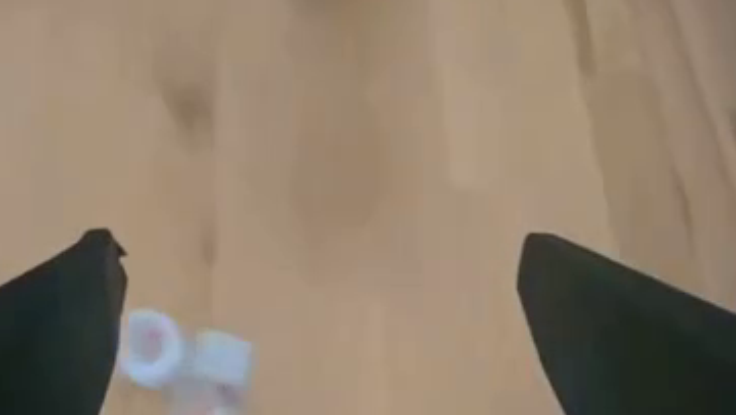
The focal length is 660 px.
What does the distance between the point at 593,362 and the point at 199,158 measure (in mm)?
321

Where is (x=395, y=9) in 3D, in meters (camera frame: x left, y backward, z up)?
(-0.017, -0.445, 0.132)

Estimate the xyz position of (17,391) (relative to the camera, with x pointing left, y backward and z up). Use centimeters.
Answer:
(3.9, -7.0, -2.1)

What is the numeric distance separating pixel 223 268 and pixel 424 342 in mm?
116

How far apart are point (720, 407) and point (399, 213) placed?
0.322 metres

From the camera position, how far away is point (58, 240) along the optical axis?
35.2cm

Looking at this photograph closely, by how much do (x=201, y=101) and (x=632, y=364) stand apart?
347 mm

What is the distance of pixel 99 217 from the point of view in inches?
14.20

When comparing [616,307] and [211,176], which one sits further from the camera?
[211,176]

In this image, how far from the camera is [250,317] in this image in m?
0.359

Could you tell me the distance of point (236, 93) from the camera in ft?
1.324

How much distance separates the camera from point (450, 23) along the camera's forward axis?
1.473 ft

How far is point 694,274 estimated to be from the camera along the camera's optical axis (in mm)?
418

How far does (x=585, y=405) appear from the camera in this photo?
0.320ft

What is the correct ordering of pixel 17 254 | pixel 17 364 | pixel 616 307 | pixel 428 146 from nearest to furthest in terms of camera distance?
pixel 17 364 < pixel 616 307 < pixel 17 254 < pixel 428 146

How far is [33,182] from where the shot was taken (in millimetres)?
360

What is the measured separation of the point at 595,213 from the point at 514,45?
0.393 ft

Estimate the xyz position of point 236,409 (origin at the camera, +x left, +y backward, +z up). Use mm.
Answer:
(69, -342, -104)

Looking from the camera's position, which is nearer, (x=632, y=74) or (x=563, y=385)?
(x=563, y=385)

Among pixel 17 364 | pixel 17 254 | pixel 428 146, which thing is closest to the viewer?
pixel 17 364

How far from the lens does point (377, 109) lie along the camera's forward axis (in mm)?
417

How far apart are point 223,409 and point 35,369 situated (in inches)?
11.13
